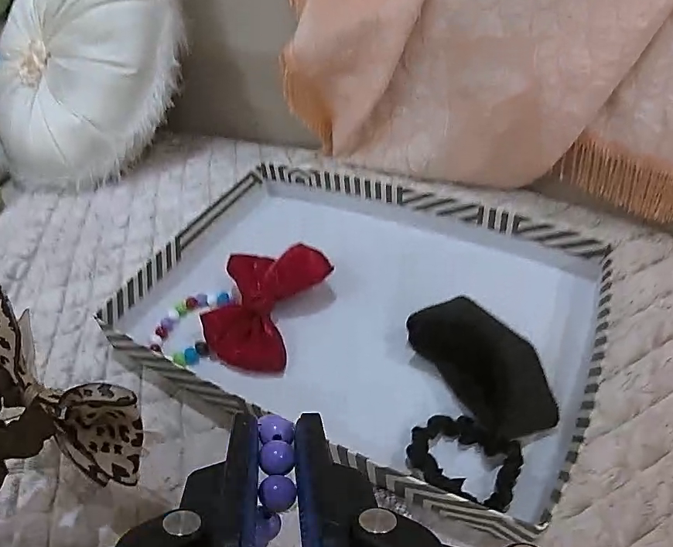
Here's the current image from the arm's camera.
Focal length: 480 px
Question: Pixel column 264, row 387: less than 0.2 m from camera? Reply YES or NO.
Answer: NO

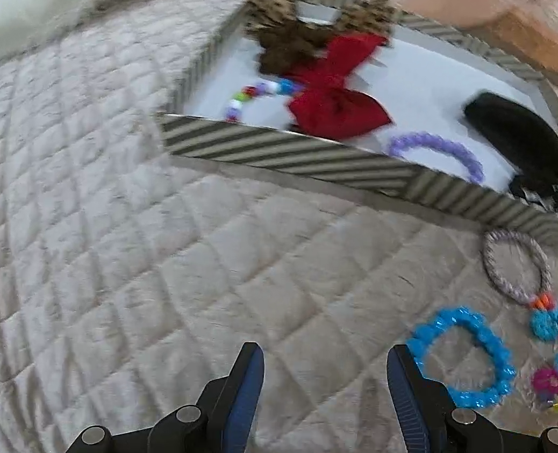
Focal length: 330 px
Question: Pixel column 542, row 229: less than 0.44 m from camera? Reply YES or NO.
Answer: YES

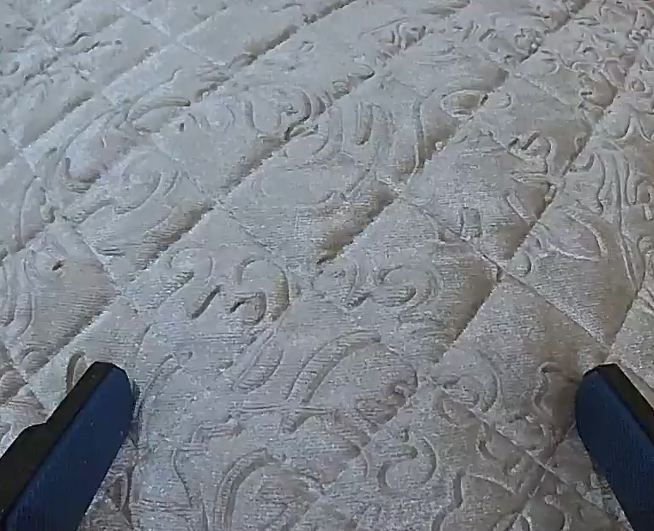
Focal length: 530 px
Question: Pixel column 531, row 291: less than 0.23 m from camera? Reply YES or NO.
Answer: YES

